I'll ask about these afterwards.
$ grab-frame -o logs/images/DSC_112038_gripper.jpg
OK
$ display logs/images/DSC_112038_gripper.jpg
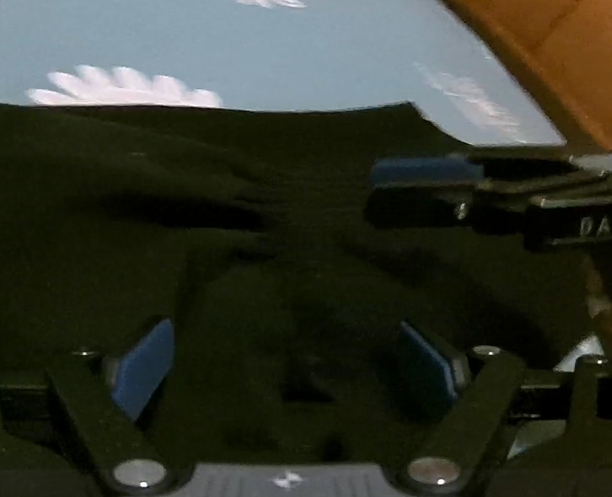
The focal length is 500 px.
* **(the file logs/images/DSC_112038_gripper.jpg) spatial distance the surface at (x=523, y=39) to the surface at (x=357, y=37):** 61 centimeters
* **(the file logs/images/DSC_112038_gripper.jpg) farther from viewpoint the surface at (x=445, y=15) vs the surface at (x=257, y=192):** the surface at (x=445, y=15)
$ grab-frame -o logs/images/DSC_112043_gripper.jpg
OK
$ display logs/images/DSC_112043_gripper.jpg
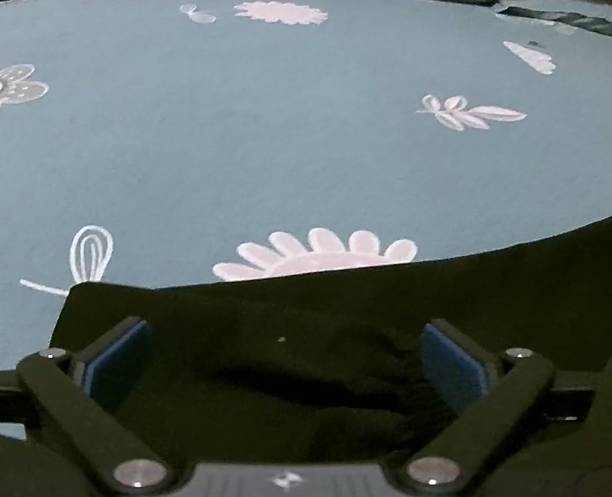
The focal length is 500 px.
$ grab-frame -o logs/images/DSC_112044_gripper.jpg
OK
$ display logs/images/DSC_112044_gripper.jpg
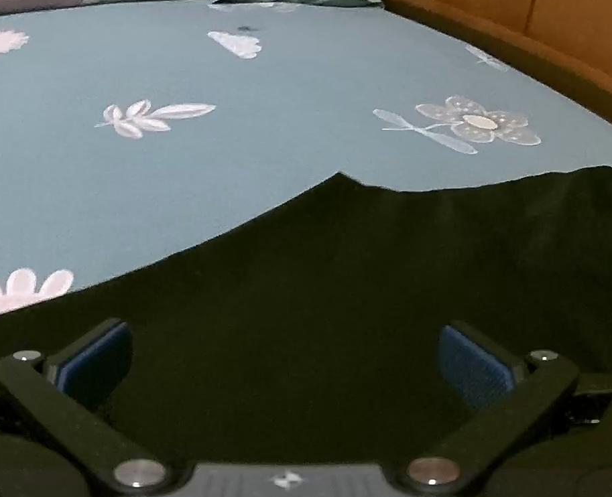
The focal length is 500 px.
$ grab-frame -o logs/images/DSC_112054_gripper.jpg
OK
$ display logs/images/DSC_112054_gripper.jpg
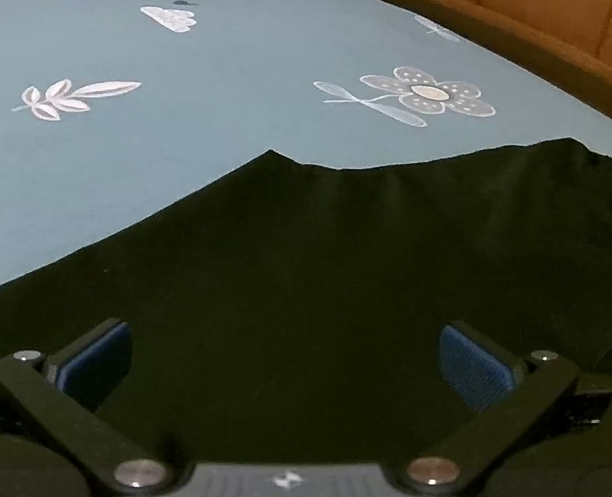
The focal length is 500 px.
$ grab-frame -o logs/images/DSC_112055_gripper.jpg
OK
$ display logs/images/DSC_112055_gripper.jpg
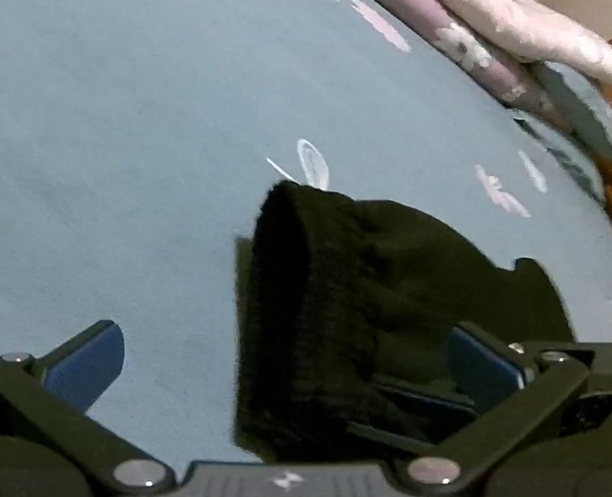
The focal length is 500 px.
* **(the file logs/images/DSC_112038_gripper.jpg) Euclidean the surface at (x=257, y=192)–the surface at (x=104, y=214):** 7 centimeters
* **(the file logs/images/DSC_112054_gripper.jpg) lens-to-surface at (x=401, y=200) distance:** 34 centimeters
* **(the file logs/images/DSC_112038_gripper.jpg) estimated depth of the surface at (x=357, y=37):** 57 centimeters
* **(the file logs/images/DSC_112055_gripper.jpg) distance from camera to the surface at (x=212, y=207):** 27 centimeters
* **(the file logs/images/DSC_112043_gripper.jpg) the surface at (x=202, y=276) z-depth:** 29 centimeters
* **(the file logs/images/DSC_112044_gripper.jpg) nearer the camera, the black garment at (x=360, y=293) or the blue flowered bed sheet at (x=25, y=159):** the black garment
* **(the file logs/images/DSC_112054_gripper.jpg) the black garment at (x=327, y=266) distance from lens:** 28 centimeters
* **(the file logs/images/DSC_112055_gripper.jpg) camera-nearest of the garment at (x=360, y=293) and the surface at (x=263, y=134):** the garment at (x=360, y=293)
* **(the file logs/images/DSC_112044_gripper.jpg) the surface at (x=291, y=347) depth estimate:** 27 centimeters
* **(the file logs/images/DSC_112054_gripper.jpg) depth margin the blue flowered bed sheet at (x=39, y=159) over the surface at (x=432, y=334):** 7 centimeters
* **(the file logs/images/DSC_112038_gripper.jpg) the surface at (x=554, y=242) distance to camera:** 16 centimeters
